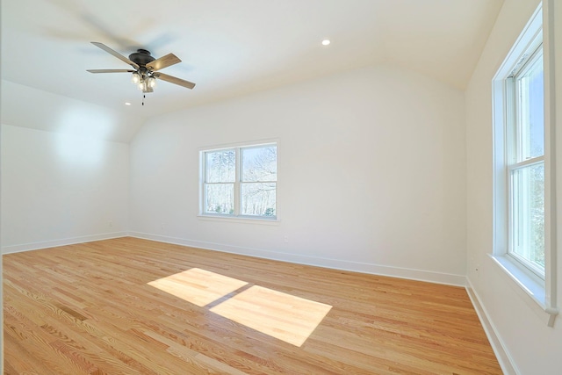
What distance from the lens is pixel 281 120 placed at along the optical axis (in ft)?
14.9

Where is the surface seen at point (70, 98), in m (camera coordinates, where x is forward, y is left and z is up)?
(5.01, 3.93, 1.66)

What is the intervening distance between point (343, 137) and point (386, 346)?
2738mm

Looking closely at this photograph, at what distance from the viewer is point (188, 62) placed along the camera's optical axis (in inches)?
145

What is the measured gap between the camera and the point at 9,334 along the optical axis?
229 cm

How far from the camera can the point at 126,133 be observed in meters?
6.49

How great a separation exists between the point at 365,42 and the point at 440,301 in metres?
3.07

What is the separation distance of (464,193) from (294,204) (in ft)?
7.61

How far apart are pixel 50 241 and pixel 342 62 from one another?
6.51 metres

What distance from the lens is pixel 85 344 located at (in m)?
2.17

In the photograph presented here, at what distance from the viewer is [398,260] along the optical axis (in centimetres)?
364

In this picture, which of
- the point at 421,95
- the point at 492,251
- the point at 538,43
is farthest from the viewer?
the point at 421,95

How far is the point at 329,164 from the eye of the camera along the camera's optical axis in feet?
13.5

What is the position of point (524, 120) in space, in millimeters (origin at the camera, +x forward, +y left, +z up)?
(2045, -1859, 509)

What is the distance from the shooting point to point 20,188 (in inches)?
202

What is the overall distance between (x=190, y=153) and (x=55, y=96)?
8.11ft

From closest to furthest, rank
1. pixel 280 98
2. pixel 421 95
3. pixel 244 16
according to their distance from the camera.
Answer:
pixel 244 16, pixel 421 95, pixel 280 98

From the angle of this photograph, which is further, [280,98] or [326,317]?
[280,98]

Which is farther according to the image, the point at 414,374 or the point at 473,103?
the point at 473,103

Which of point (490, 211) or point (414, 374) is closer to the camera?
point (414, 374)

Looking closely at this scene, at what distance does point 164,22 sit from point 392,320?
149 inches

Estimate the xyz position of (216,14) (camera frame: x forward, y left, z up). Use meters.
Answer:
(2.71, 0.65, 1.75)

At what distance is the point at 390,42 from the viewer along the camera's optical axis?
125 inches
